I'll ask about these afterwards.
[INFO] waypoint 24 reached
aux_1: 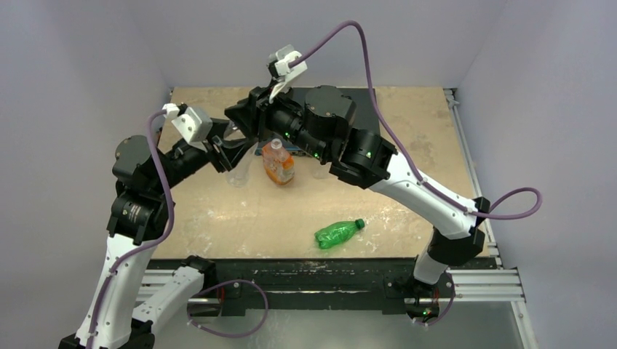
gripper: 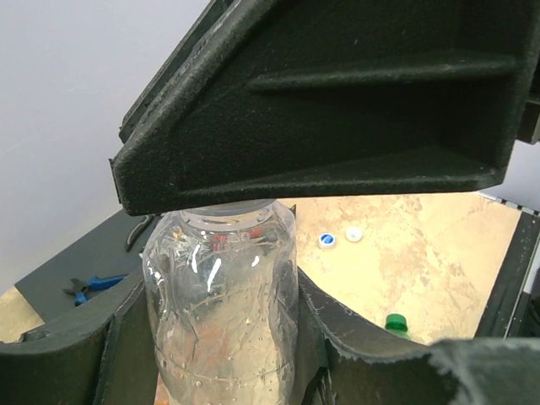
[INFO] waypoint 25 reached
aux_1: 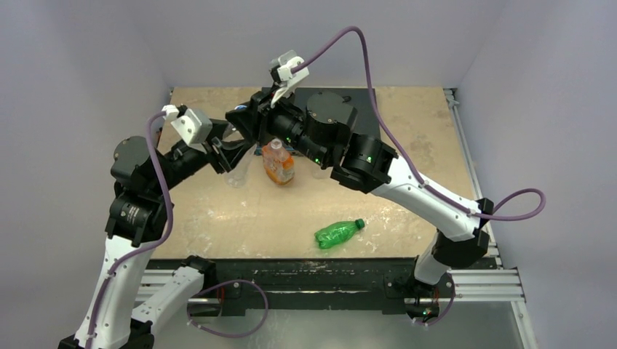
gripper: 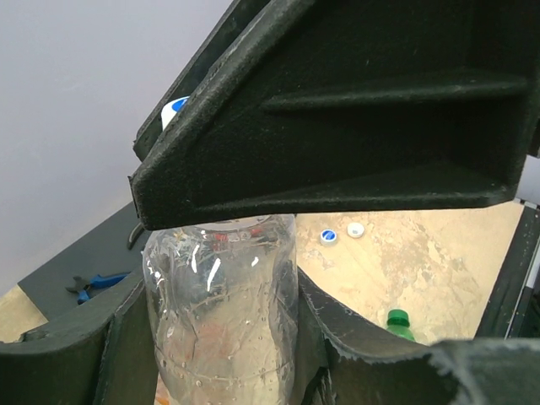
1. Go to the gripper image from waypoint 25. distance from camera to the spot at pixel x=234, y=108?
7.4 cm
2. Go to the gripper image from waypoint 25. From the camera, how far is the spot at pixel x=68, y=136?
62.9 cm
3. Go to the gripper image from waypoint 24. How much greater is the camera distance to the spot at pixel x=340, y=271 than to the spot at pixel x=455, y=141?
58.2 cm
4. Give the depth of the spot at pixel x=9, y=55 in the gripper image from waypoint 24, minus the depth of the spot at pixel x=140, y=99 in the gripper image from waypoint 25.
-20.8 cm
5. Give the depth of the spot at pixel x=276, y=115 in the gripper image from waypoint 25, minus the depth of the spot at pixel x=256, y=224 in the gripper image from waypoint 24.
-2.1 cm
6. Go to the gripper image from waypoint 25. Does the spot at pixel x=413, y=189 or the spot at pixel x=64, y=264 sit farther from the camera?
the spot at pixel x=64, y=264
